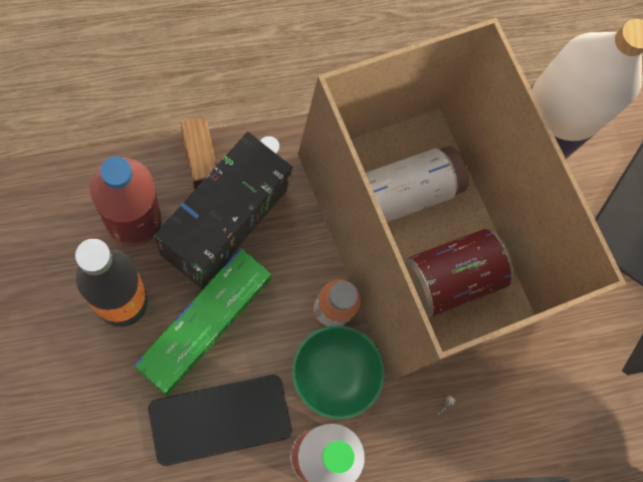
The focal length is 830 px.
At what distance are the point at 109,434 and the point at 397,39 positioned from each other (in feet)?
3.980

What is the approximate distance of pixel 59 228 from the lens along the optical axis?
97.0 cm

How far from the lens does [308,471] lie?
2.682 ft

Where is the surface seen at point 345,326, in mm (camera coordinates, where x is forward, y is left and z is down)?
(949, -27, 99)

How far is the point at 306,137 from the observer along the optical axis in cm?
95.3

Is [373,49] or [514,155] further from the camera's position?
[373,49]

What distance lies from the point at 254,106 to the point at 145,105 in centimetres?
23.1

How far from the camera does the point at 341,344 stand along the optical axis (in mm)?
967

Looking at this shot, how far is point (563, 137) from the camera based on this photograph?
0.900 meters

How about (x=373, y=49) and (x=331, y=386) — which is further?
(x=373, y=49)

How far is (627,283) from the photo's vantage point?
3.406ft

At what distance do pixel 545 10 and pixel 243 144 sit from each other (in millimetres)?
1226

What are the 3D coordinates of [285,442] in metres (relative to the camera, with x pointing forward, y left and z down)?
(0.939, 0.041, 0.229)

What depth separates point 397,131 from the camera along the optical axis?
1050mm

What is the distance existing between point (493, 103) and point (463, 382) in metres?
0.326

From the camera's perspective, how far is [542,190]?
885 millimetres

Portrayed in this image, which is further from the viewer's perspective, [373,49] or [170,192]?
[373,49]

